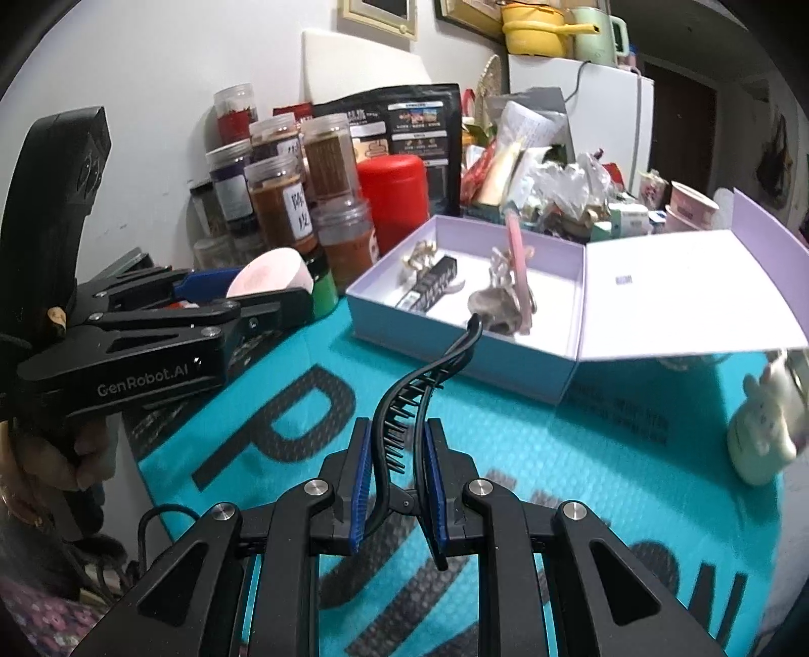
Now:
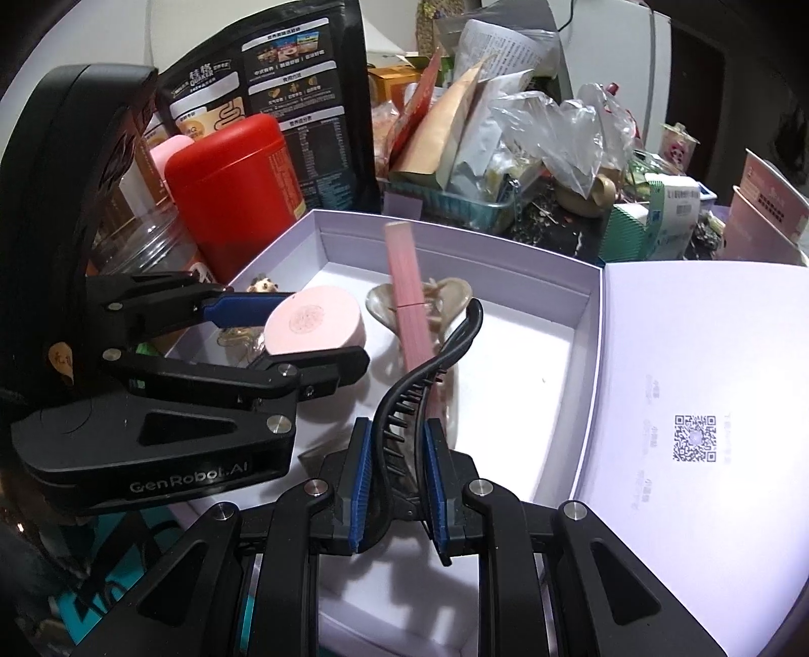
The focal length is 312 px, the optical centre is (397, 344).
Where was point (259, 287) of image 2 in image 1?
[424, 244]
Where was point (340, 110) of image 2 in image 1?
[446, 161]
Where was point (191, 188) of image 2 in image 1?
[382, 186]
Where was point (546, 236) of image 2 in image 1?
hidden
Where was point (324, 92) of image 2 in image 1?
[438, 149]
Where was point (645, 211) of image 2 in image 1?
[610, 225]
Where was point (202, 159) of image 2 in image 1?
[393, 172]
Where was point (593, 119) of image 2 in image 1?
[583, 177]
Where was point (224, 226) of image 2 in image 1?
[395, 211]
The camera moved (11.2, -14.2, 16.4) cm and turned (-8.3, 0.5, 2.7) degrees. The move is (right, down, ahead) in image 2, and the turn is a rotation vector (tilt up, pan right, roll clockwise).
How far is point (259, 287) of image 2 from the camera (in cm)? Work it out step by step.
Match in image 1: (424, 244)
Lens distortion: too large to triangulate
Depth by eye ≈ 18.5 cm
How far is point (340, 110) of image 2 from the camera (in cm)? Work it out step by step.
Match in image 1: (446, 161)
Lens distortion: too large to triangulate
Depth by eye ≈ 22.3 cm
